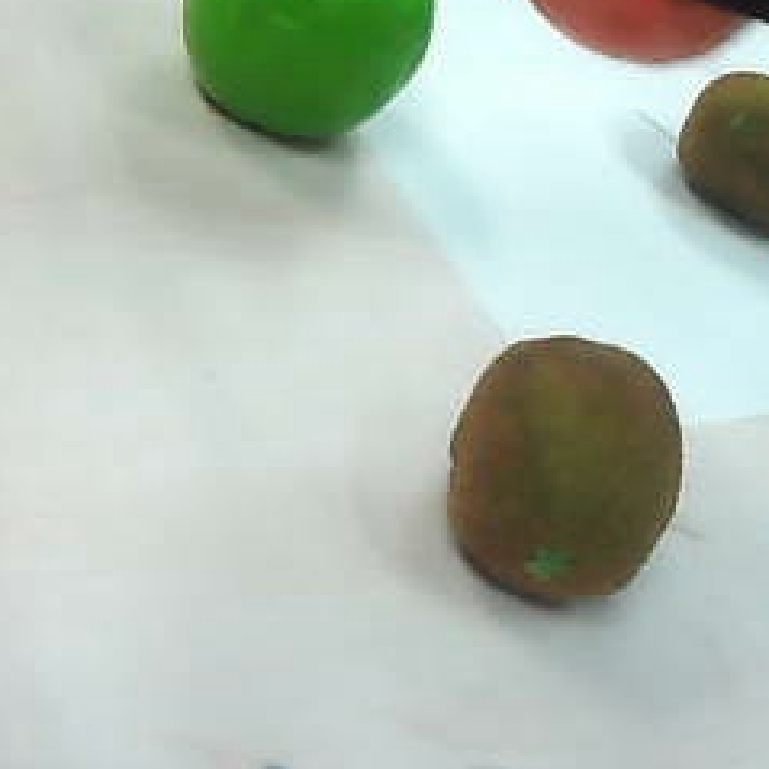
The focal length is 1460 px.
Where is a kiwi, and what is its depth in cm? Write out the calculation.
Pixel: (567, 452)
Endpoints: (564, 336), (564, 600)
Size in the image = 600 - 336 = 264 px
Actual size ≈ 6.5 cm
Distance from the camera = focal length × actual size / size in the image = 1460 × 6.5 / 264 = 35.9 cm
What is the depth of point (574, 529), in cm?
33.9
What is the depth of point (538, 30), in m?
0.646
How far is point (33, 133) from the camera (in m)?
0.423
